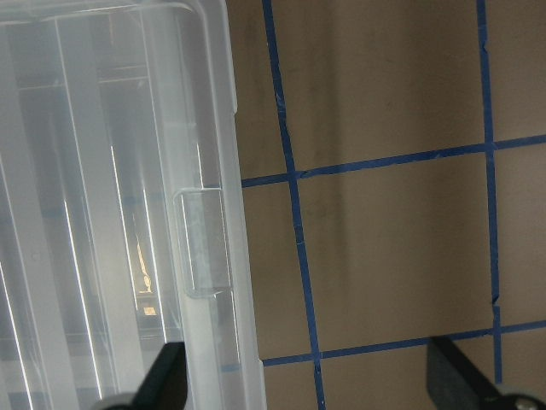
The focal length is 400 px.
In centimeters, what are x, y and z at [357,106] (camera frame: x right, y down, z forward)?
(9.6, -11.5, 46.2)

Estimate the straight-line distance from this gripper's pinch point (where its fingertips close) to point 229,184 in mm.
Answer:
205

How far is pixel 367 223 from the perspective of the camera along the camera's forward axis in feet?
1.601

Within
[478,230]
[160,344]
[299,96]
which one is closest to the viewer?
[160,344]

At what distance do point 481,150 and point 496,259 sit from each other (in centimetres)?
13.9

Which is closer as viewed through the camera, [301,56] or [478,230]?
[301,56]

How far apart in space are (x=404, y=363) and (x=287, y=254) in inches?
8.47

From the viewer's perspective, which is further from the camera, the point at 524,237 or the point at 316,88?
the point at 524,237

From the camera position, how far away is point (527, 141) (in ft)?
1.543

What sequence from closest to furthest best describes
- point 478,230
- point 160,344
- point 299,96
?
point 160,344 < point 299,96 < point 478,230

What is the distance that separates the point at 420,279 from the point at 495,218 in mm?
118

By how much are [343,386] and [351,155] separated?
0.305m

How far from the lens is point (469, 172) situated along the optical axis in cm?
47.7

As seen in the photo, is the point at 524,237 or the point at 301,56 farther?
the point at 524,237

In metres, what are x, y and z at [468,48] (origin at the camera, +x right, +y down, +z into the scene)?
(0.221, -0.179, 0.451)

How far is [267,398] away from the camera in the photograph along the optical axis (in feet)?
1.752

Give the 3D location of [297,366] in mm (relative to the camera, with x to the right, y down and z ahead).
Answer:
(30, 212, 523)

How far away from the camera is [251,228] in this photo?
0.489 meters

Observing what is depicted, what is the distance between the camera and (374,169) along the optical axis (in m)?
0.476

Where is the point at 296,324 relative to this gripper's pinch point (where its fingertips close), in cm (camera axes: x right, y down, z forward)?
(1.6, 9.6, 35.2)

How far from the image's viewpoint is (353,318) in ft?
1.676

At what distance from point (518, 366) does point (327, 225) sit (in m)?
0.323

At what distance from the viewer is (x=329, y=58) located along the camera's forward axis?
45.3 centimetres

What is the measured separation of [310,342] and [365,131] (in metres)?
0.278

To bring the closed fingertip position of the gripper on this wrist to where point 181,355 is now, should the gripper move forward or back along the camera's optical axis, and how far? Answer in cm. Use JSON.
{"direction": "back", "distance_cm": 2.1}

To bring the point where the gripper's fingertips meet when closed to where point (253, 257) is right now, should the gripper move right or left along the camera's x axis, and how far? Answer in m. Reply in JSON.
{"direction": "left", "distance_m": 0.038}

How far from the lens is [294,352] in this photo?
0.519 metres
